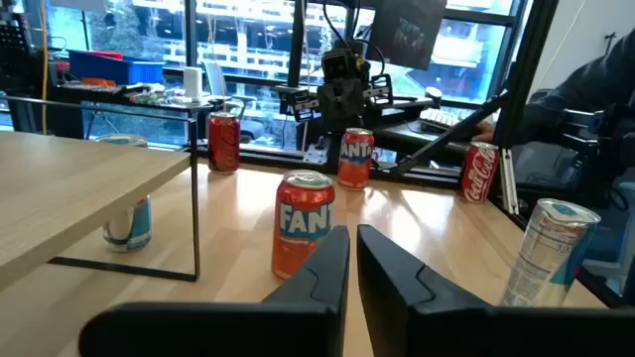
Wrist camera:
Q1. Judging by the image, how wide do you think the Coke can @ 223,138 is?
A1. Around 62 mm.

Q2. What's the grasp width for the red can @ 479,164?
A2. Around 60 mm.

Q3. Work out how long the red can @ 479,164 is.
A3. Around 126 mm.

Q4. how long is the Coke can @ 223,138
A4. Around 125 mm.

